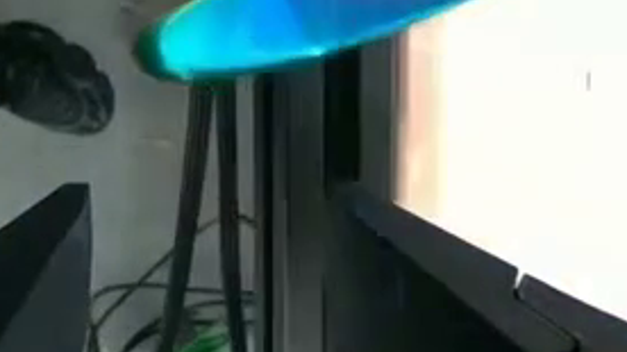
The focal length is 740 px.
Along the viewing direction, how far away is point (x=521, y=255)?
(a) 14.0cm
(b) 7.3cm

(a) 14.0cm

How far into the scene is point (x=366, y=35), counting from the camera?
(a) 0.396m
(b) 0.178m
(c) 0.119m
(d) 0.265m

(c) 0.119m

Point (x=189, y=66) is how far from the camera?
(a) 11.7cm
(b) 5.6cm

(a) 11.7cm

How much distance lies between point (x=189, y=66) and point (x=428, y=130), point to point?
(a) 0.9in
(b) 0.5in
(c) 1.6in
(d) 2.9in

(c) 1.6in

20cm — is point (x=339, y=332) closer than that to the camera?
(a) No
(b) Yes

(b) Yes

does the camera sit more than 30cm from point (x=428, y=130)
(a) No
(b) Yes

(a) No

